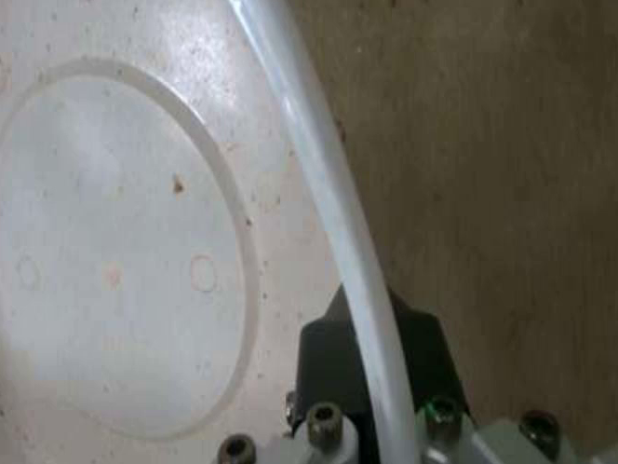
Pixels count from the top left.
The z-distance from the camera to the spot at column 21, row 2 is 17.0 centimeters.
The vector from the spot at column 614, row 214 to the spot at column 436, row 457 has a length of 67.1 centimeters.
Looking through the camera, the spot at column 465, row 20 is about 64.9 centimeters away.
